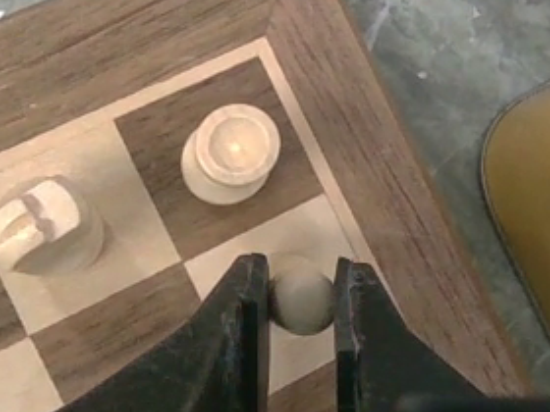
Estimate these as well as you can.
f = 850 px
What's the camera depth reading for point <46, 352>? 6.3 in
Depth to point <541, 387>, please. 7.8 in
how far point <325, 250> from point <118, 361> 1.7 in
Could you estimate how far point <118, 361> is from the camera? 6.4 in
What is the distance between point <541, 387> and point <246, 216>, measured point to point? 3.4 in
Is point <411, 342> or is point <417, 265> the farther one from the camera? point <417, 265>
